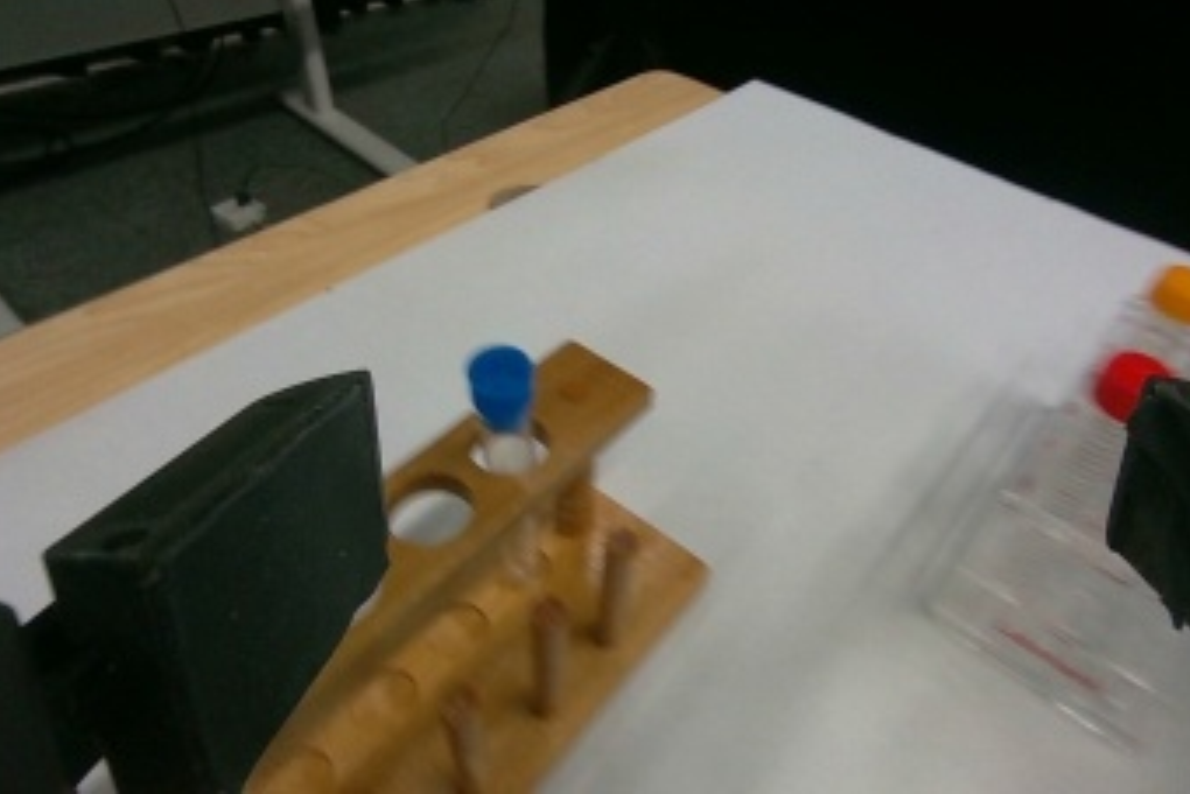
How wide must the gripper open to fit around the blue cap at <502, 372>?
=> 1.4 centimeters
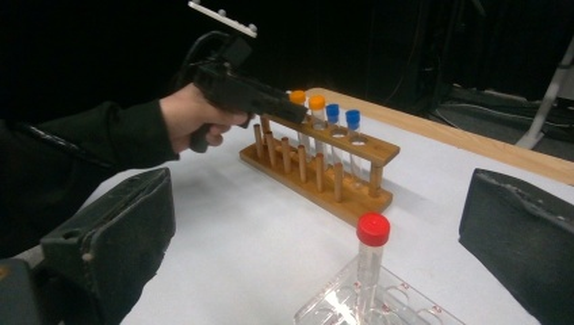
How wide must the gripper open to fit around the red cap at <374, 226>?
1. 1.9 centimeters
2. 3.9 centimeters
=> 1. 1.9 centimeters
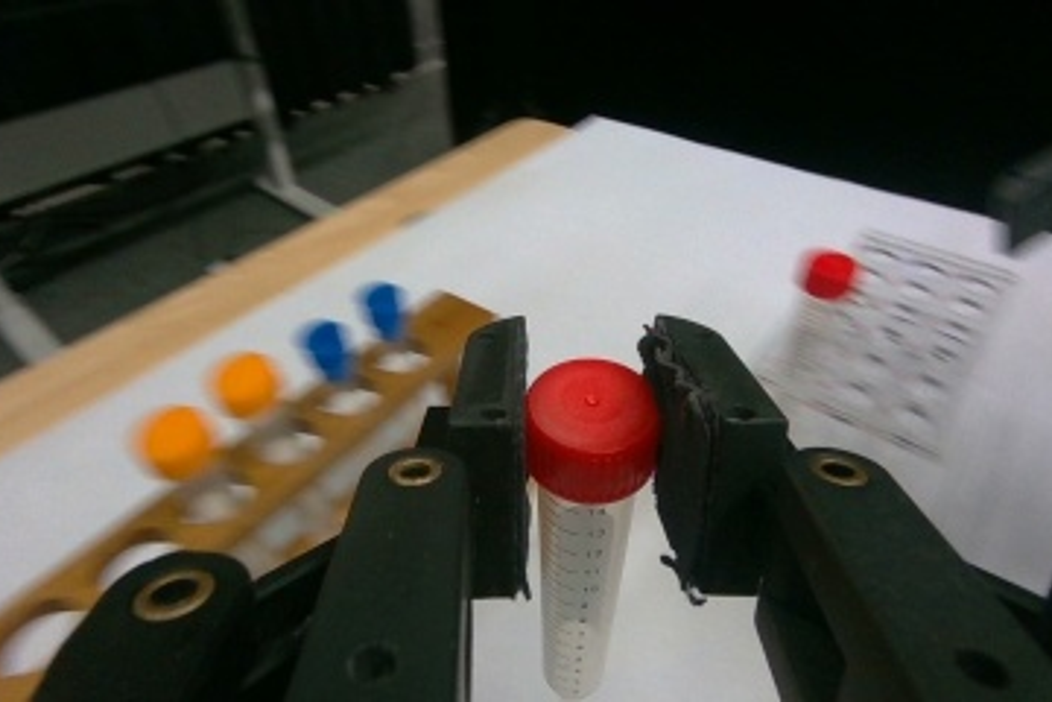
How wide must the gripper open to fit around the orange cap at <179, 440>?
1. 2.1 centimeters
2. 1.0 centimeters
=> 1. 2.1 centimeters
